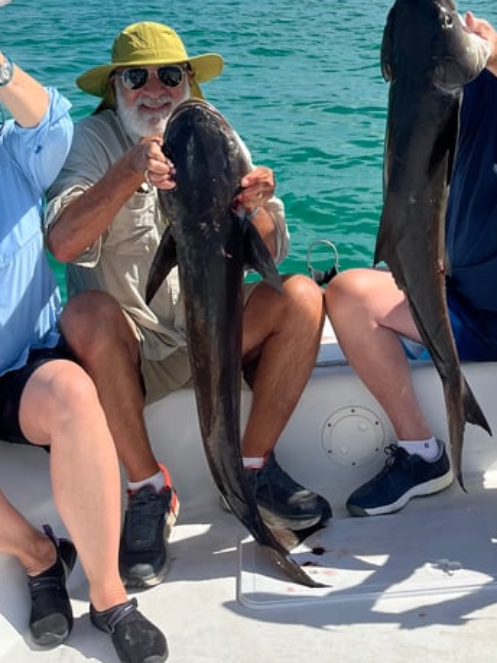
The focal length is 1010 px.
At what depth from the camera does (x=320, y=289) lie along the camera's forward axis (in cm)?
408

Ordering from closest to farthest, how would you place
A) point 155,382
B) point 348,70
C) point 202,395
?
point 202,395 < point 155,382 < point 348,70

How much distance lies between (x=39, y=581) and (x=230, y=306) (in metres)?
1.15

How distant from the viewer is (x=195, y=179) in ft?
10.7

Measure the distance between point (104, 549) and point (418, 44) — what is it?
194cm

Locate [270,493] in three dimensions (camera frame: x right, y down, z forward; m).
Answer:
(0.09, 0.63, 4.05)

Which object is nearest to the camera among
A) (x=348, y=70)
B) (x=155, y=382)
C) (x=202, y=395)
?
(x=202, y=395)

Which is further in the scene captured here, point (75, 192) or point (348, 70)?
point (348, 70)

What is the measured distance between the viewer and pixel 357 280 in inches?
161

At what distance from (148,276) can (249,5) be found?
23.0 m

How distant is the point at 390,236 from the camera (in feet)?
11.0

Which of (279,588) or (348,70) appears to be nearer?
(279,588)

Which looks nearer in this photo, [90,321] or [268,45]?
[90,321]

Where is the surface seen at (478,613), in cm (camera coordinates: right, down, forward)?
(80, 97, 358)

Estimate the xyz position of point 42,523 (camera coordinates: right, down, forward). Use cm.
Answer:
(-74, 69, 383)

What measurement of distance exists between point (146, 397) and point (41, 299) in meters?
0.67

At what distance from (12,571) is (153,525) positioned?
0.53 meters

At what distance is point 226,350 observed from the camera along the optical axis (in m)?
3.50

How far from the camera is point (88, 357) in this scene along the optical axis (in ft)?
12.3

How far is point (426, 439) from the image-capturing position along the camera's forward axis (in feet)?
13.7

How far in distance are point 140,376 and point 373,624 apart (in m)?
1.23

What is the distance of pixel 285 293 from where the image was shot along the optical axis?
13.0ft

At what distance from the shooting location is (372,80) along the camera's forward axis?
1517 centimetres
